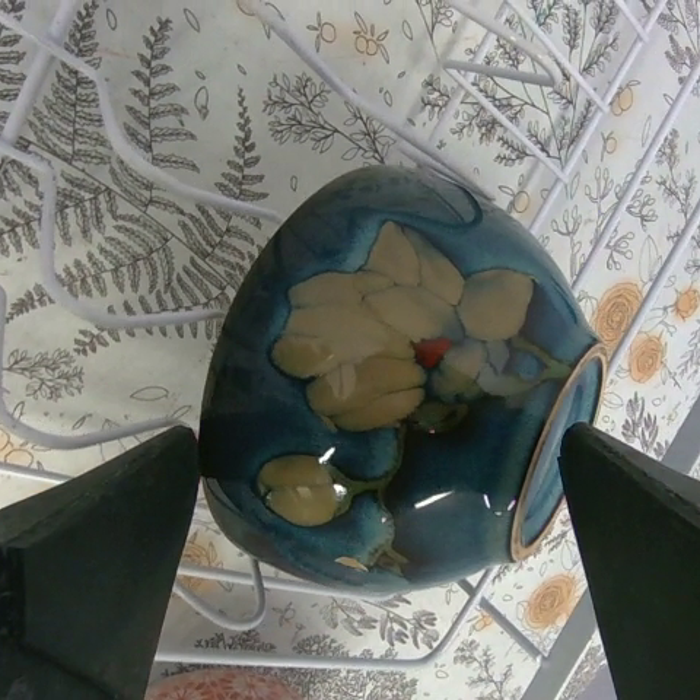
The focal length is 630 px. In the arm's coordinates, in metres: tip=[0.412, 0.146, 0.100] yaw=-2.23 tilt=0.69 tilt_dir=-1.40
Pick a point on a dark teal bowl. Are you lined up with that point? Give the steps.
Dark teal bowl: at (404, 382)
Where the gripper would land if lowered straight down: (378, 434)
Offset right in the picture ≈ -0.002 m
Offset up in the picture ≈ 0.019 m
Picture right, in the arm's axes = (cos(yaw), sin(yaw)) = (cos(-2.23), sin(-2.23)) = (-0.612, -0.790)
Picture up, in the arm's axes = (-sin(yaw), cos(yaw)) = (0.790, -0.612)
Move = offset right × picture right + offset up × picture up = -0.002 × (-0.612, -0.790) + 0.019 × (0.790, -0.612) = (0.016, -0.010) m
Target = tip + move = (0.412, 0.146) + (0.016, -0.010) = (0.428, 0.136) m
Length of the move = √(0.016² + (-0.010)²) = 0.019 m
Lined up (within 0.02 m)? 0.019 < 0.02, so yes
